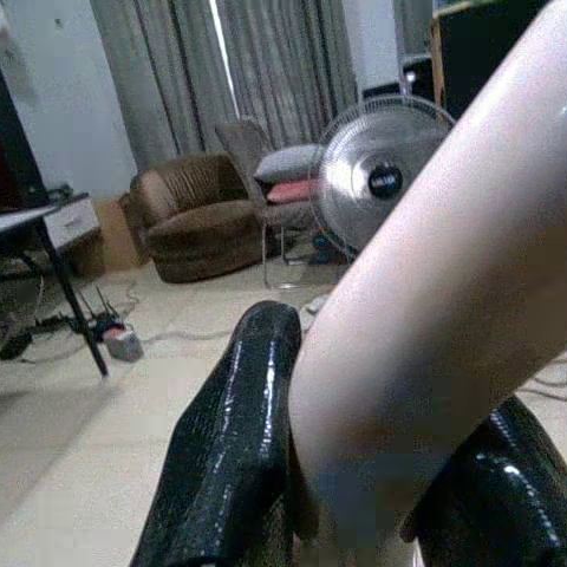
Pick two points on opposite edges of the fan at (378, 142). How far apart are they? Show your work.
Physical size ~ 37.9 cm
Edges: (319, 223), (412, 97)
Size in pixels = sqrt((412 - 319)**2 + (223 - 97)**2) = 157 px
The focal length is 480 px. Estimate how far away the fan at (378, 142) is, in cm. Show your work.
Distance from the camera = focal length * physical size / size in pixels = 480 * 37.9 / 157 = 115.9 cm
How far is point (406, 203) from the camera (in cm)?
6.1
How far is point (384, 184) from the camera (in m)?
1.17
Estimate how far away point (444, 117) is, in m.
1.12
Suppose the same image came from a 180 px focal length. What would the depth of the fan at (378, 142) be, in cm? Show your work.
Distance from the camera = focal length * physical size / size in pixels = 180 * 37.9 / 157 = 43.5 cm
